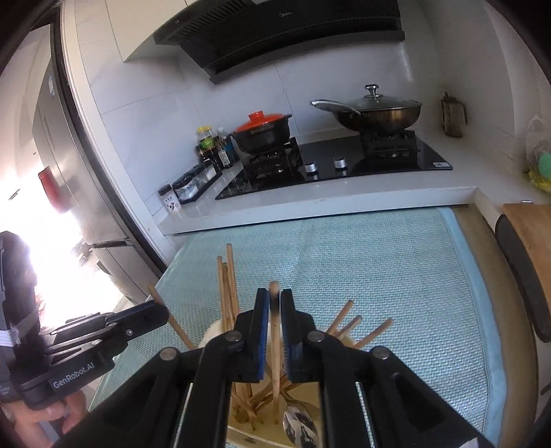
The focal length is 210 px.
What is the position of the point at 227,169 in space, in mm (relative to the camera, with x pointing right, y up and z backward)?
(-227, 350, -1013)

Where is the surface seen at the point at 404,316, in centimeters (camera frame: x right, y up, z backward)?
(20.2, -11.9, -26.1)

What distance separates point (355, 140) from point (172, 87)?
910mm

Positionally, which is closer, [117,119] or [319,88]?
[117,119]

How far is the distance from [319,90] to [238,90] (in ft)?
1.286

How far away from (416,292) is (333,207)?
0.277 m

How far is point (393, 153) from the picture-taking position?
1.778 feet

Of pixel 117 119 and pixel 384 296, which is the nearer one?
pixel 384 296

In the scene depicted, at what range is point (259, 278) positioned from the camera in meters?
0.436

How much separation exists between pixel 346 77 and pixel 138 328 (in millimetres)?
1043

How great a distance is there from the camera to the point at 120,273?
3.858ft

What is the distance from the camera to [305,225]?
20.34 inches

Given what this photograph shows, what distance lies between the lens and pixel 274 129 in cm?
66.0

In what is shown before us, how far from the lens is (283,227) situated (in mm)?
540

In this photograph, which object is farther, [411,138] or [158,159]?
[158,159]

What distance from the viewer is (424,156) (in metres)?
0.485

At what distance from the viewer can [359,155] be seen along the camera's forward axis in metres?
0.611
